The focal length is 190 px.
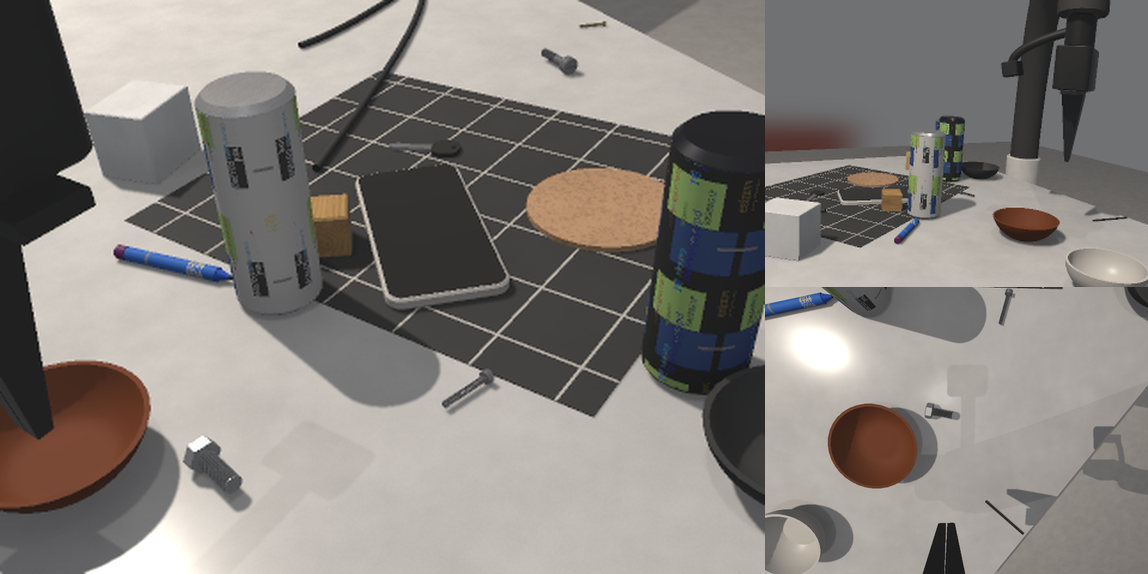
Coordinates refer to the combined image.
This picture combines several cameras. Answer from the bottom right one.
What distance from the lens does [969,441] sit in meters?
0.232

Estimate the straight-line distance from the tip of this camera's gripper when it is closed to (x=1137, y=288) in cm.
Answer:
27.5

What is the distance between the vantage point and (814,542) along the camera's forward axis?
9.94 inches

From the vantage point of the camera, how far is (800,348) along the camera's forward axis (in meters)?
0.207

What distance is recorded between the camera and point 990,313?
20.3 cm

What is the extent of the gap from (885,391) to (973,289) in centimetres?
14.5

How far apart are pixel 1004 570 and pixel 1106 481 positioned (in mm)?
860

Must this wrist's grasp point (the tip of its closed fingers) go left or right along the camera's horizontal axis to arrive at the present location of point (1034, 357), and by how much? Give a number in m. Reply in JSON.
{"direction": "right", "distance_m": 0.095}

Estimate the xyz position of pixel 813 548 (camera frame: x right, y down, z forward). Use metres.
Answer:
(-0.190, 0.156, 0.250)

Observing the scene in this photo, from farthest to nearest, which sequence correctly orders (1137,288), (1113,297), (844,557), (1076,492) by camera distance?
(1076,492)
(844,557)
(1113,297)
(1137,288)

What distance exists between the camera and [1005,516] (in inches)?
10.06

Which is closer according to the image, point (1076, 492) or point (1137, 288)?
point (1137, 288)

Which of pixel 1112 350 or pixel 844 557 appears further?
pixel 844 557

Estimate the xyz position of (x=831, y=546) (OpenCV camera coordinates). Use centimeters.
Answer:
(-17.3, 16.1, 26.0)

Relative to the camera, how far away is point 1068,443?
236mm

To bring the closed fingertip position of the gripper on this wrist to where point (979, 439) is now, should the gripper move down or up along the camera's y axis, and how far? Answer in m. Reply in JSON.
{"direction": "up", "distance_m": 0.060}

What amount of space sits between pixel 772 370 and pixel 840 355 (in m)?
0.079

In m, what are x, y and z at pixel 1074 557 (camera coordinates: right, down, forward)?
(0.778, 0.837, 1.238)

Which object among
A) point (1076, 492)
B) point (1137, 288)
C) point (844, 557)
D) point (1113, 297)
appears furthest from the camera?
point (1076, 492)

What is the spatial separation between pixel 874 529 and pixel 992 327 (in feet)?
0.965

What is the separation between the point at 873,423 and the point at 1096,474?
1317 millimetres

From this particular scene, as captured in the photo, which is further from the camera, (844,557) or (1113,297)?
(844,557)

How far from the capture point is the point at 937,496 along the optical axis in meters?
0.247

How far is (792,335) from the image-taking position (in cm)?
20.4

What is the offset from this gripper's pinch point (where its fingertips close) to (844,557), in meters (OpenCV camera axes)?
(-0.149, 0.107, 0.125)

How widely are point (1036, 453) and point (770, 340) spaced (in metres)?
0.330

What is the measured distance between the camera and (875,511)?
25.0cm
